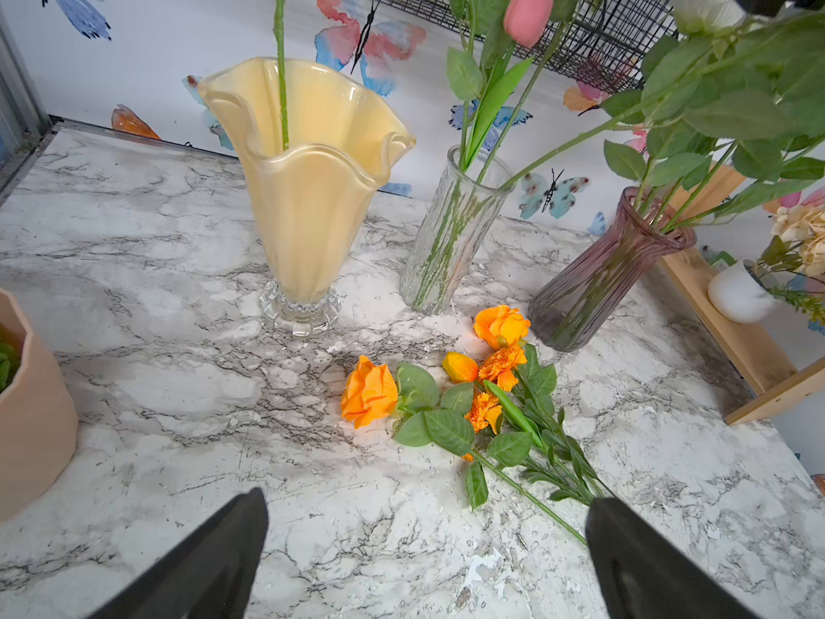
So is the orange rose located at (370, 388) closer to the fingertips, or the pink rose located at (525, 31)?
the orange rose
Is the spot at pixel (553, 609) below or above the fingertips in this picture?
below
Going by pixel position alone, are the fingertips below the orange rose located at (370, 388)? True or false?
true
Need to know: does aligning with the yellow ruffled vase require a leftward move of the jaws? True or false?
true
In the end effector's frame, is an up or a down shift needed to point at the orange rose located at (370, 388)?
down
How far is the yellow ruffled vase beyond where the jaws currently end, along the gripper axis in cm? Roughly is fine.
19 cm
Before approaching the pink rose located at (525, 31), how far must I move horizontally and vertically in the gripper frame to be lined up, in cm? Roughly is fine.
9 cm to the right, 16 cm up
